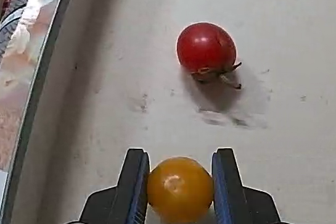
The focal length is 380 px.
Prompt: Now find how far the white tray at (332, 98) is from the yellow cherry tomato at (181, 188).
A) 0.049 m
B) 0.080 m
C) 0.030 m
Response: B

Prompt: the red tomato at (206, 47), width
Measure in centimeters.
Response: 2.4 cm

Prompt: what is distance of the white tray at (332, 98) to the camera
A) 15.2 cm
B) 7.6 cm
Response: A

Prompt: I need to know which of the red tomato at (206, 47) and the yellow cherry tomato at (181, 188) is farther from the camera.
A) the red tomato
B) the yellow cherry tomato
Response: A

